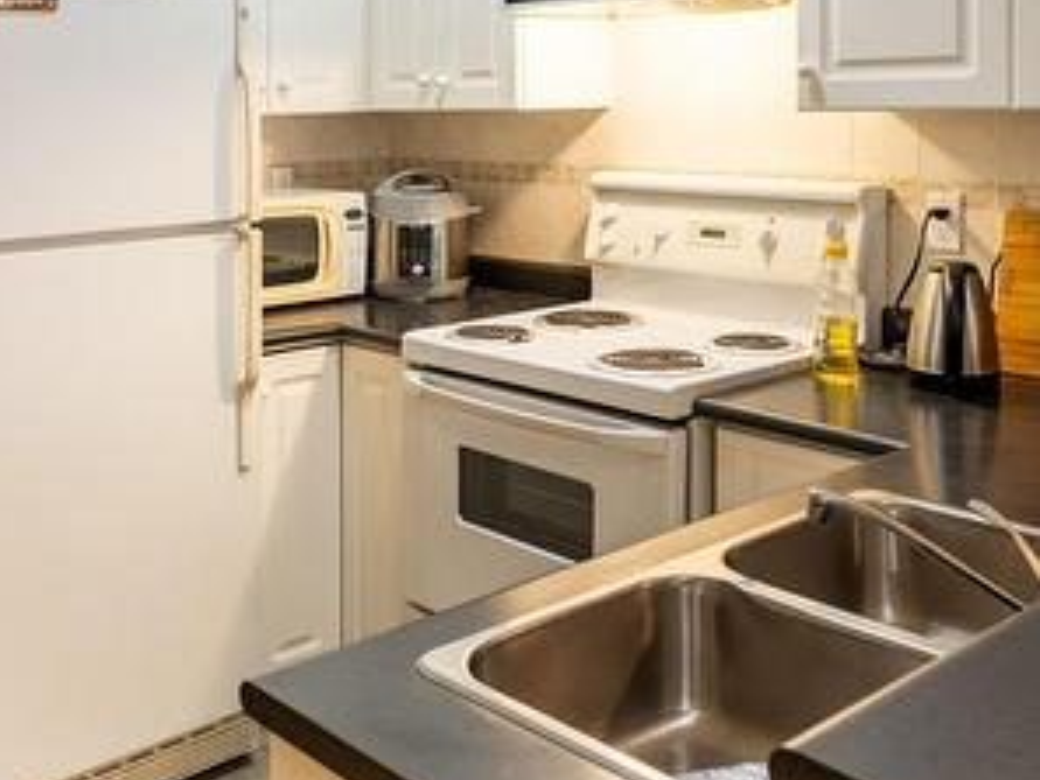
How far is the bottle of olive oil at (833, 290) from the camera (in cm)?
252.1
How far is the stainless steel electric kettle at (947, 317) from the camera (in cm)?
237.5
